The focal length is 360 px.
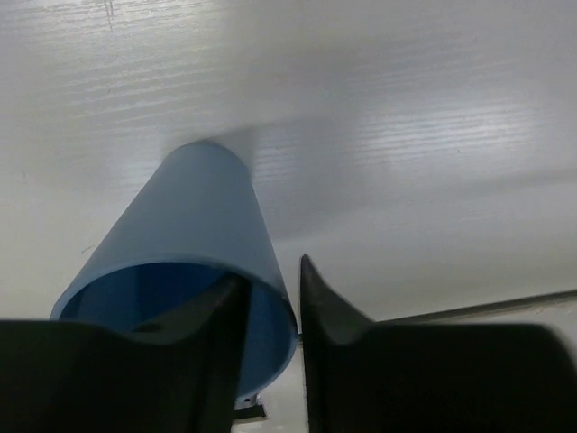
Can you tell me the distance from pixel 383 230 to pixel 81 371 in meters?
0.26

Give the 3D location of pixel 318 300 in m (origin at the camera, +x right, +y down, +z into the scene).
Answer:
(0.008, 0.022, 0.095)

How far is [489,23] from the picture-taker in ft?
0.66

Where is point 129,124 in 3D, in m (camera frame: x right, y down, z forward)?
(-0.095, -0.056, 0.209)

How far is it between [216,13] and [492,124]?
0.19m

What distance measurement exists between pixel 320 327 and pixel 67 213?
0.23 metres

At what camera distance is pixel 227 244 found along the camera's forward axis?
121mm

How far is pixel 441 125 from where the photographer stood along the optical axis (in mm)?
232

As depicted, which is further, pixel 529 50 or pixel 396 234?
pixel 396 234

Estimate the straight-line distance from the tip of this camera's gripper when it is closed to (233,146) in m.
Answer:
0.10

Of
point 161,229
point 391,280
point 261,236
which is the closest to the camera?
point 161,229

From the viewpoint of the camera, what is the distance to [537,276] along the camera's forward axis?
32.8cm

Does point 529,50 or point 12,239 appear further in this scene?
point 12,239

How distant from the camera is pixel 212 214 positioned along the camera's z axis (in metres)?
0.14

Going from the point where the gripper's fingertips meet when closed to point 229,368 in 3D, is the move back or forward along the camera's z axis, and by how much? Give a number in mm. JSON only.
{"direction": "back", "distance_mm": 53}

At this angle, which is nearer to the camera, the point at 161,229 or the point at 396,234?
the point at 161,229

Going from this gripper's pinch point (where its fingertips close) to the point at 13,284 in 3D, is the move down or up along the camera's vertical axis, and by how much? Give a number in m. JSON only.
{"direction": "down", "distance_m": 0.032}

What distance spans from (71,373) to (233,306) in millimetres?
71

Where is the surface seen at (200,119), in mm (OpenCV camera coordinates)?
(-53, -60, 212)

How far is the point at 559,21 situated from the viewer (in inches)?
8.02

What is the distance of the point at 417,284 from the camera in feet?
1.03

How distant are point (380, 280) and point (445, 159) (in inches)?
4.59

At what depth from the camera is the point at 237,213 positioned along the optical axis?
0.15m

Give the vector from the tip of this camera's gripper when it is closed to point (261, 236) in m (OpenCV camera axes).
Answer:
(-0.006, -0.009, 0.000)

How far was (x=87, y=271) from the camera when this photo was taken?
11.0 centimetres

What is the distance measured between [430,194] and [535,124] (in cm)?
8.2

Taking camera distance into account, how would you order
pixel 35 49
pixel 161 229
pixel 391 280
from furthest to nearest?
1. pixel 391 280
2. pixel 35 49
3. pixel 161 229
